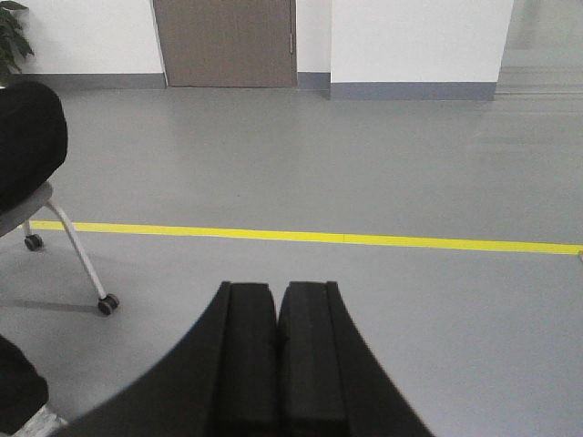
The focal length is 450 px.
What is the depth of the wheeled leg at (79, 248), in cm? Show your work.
Real size: about 34.8 cm
Edge pixels: (58, 206), (112, 311)
Size in pixels = sqrt((112 - 58)^2 + (311 - 206)^2) = 118 px
Distance = focal length * real size / size in pixels = 450 * 34.8 / 118 = 132.7 cm
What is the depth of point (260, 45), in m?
3.001
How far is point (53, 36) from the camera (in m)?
3.192
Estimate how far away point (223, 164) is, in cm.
217.4
